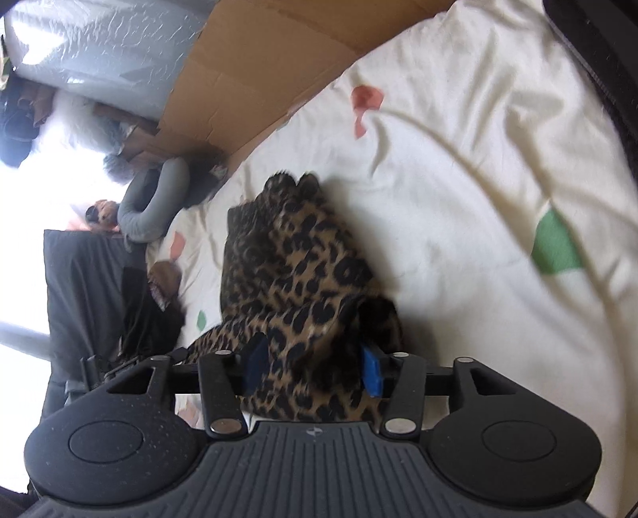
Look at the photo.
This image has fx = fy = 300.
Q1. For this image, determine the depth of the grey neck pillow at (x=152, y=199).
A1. Its depth is about 68.8 centimetres.

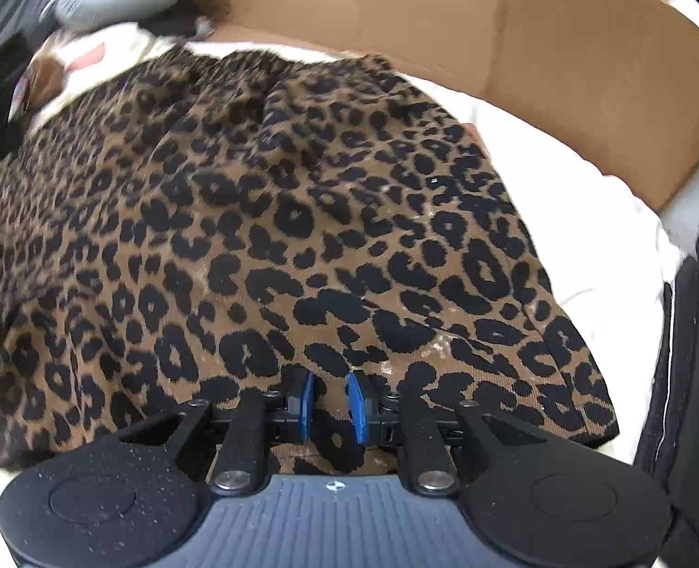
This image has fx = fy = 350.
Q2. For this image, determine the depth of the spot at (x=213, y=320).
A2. Its depth is about 16.8 centimetres.

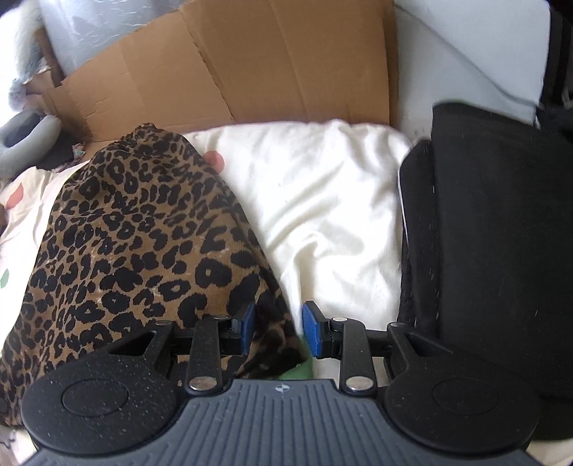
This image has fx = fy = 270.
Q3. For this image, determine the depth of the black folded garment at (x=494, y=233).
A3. Its depth is about 13.9 centimetres.

